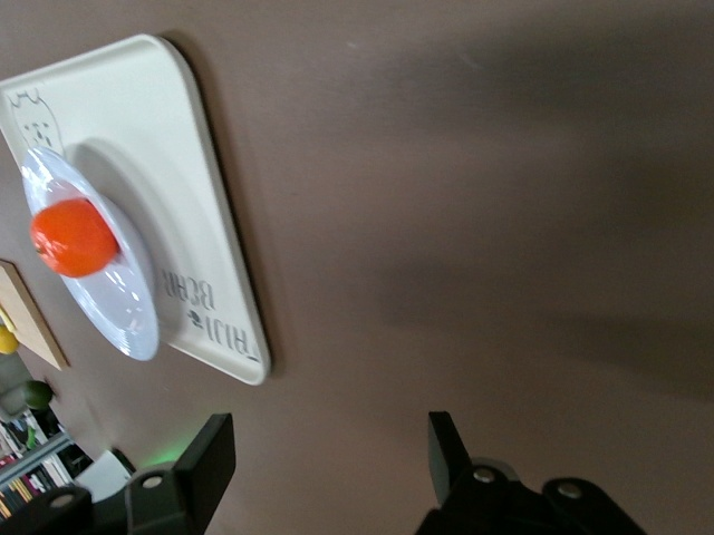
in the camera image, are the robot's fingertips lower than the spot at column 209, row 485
No
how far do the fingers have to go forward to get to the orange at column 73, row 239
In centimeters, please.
Roughly 23.6 centimeters
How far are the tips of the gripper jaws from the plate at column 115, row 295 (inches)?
Roughly 16.8 inches
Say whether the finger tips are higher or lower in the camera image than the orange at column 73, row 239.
Lower
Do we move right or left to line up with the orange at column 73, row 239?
Left
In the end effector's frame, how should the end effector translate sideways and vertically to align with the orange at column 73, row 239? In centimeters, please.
Left 24.7 centimeters, up 6.1 centimeters
